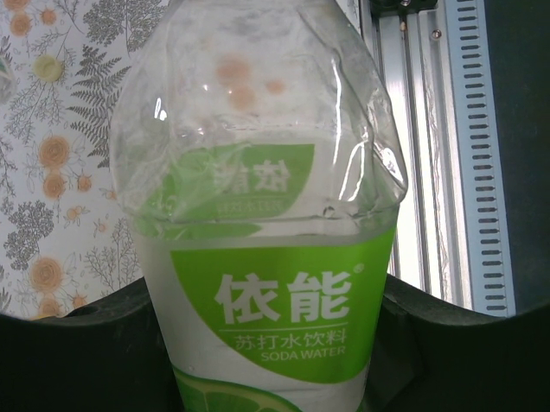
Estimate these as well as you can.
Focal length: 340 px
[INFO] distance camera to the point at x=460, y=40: 0.367 m
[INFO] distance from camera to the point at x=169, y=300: 0.073 m
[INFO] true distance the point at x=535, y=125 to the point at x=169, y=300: 0.419 m
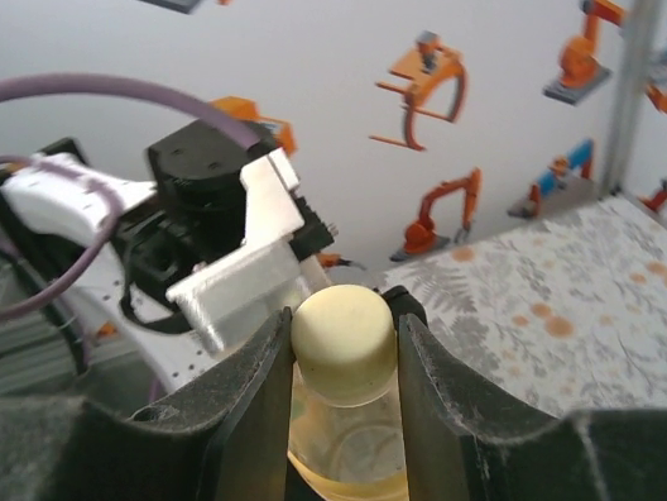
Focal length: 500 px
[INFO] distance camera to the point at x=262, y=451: 0.089 m
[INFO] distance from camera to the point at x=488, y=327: 0.740 m
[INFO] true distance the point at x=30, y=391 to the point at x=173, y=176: 0.779 m
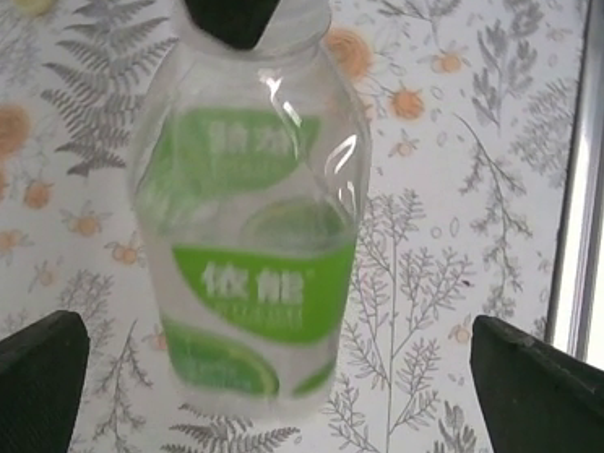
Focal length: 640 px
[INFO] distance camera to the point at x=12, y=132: 0.435 m
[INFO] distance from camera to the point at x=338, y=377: 0.372 m
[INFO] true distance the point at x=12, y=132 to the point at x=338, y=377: 0.279 m
